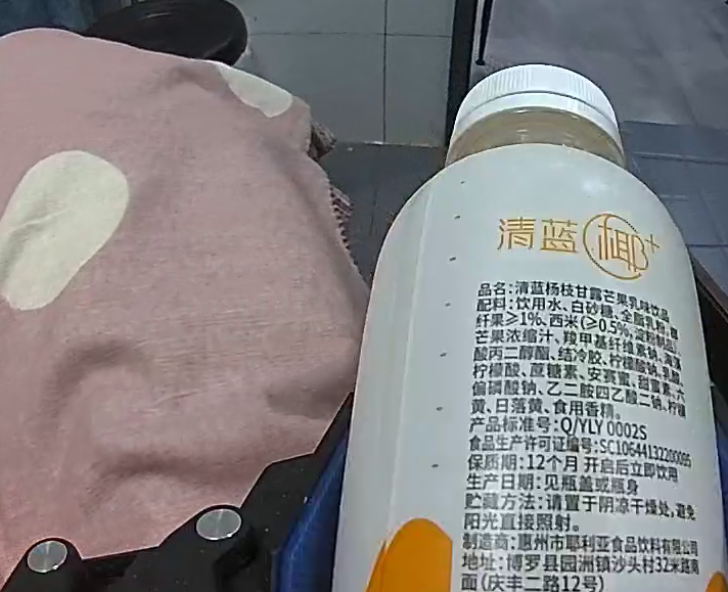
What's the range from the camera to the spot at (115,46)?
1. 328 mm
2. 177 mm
1
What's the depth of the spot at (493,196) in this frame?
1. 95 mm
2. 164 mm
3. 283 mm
1
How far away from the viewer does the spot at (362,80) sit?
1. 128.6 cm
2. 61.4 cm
1
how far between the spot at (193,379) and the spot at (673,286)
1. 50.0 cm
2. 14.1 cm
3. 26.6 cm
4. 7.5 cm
2
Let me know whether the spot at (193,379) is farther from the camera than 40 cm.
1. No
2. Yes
1
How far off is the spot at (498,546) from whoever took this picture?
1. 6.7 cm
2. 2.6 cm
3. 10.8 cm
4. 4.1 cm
1
